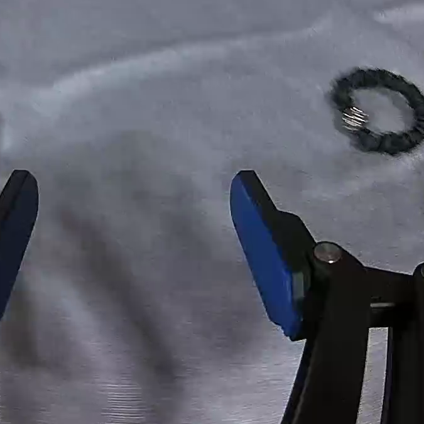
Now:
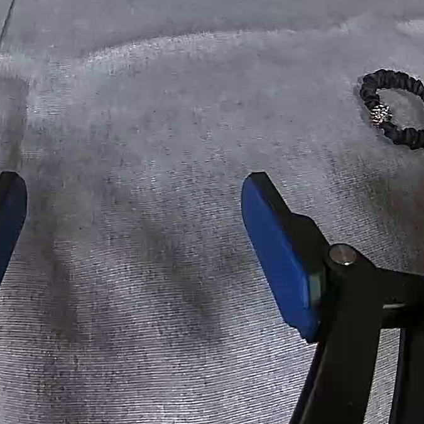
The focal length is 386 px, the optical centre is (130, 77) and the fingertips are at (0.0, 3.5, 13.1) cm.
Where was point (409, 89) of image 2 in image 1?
[390, 87]
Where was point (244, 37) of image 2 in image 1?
[209, 48]
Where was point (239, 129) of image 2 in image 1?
[201, 147]
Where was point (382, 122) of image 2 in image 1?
[357, 129]
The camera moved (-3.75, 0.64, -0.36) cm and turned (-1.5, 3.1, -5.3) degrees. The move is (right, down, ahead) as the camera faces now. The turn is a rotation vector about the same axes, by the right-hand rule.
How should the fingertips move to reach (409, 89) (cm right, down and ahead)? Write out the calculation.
Same point in image 1: (390, 87)
Lens distortion: too large to triangulate
Depth by eye ≈ 19.3 cm
Right of the camera ≈ 17.3 cm
Down from the camera ≈ 0.7 cm
Offset = (right, down, depth) − fingertips = (17.3, 0.7, 19.3) − (0.0, 3.5, 13.1) = (17.3, -2.8, 6.2) cm
If I closed now, would that point be between the fingertips? no
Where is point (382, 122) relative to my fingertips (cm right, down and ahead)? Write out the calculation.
Same point in image 1: (357, 129)
Lens distortion: too large to triangulate
Depth by eye ≈ 18.2 cm
Right of the camera ≈ 14.2 cm
Down from the camera ≈ 2.5 cm
Offset = (right, down, depth) − fingertips = (14.2, 2.5, 18.2) − (0.0, 3.5, 13.1) = (14.2, -1.0, 5.1) cm
If I closed now, would that point be between the fingertips? no
